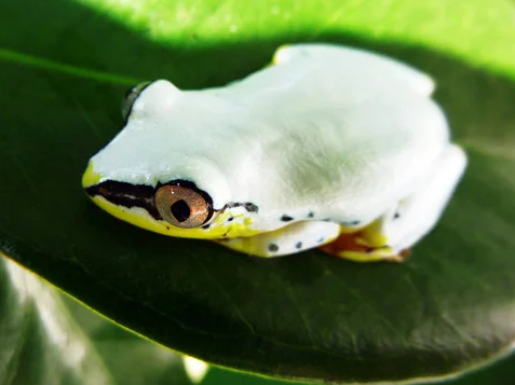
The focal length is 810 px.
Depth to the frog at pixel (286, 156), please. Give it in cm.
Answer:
about 6.3 cm
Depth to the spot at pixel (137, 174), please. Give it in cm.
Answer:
about 5.6 cm
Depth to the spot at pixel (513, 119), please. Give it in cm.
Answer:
about 8.0 cm
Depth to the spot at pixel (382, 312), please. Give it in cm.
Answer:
about 6.3 cm
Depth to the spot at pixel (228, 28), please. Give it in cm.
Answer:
about 7.0 cm
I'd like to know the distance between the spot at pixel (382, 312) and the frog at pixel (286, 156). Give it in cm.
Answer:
about 1.4 cm
